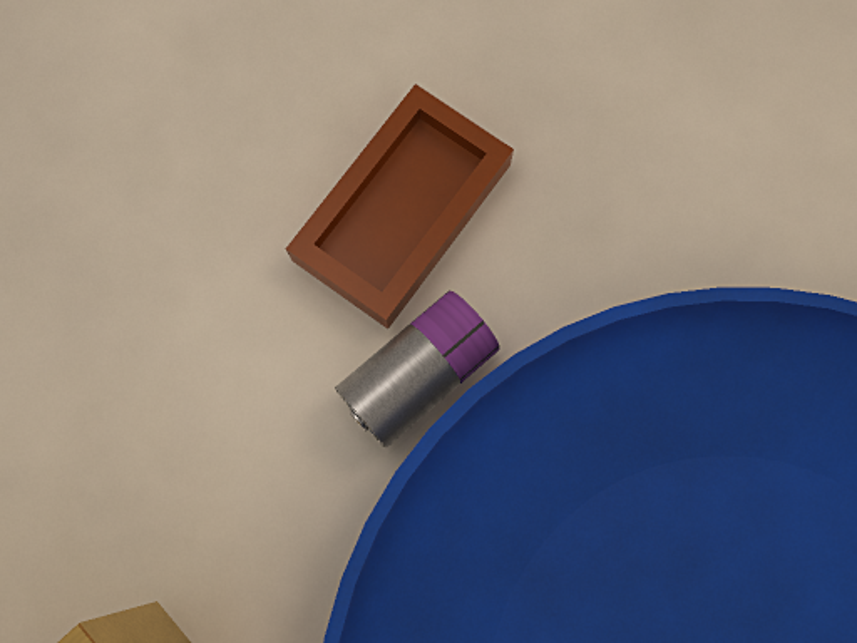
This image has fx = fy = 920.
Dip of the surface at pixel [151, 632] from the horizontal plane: 90°
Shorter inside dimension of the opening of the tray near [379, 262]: 3 cm
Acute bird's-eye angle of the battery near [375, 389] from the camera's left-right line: 41°
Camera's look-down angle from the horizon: 77°
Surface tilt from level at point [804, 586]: 0°
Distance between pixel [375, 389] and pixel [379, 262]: 5 cm
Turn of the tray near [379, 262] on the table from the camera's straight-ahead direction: 36°
